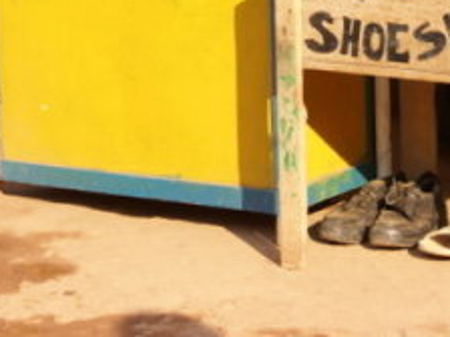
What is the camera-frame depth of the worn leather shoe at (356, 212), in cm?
835.2
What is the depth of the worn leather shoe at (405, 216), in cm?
834.0
